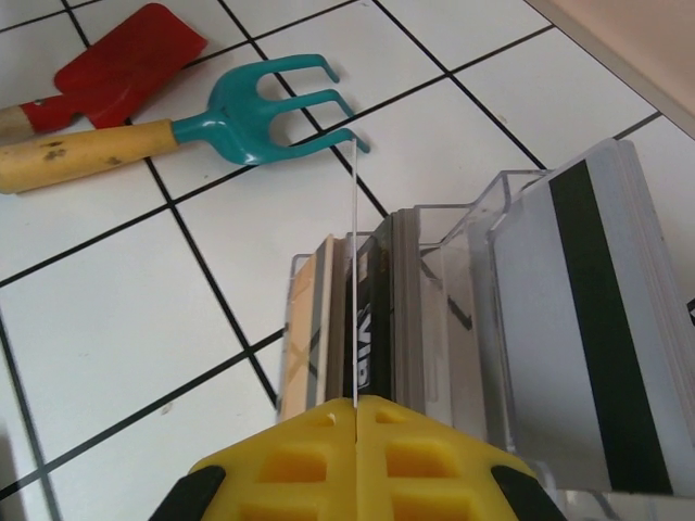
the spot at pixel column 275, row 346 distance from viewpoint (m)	0.209
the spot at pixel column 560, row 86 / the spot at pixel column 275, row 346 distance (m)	0.252
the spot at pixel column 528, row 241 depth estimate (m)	0.128
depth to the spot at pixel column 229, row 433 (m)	0.192
